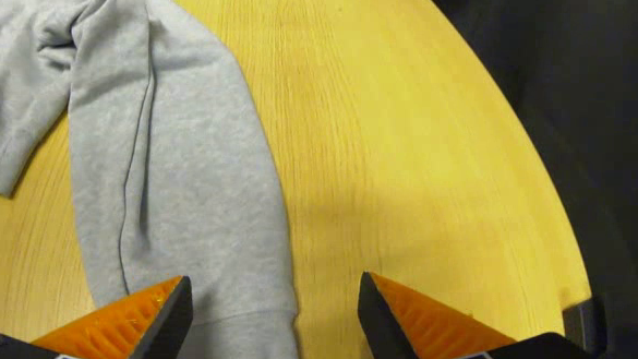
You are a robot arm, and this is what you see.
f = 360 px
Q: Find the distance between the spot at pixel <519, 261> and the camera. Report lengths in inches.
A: 9.4 in.
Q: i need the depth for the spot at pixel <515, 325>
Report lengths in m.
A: 0.208 m.
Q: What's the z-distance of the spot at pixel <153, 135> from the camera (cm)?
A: 22.7 cm.
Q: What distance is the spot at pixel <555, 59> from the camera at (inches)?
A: 21.8 in.
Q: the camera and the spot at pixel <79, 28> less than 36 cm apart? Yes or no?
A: Yes.
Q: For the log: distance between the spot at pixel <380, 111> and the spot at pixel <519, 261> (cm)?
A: 18.8 cm.
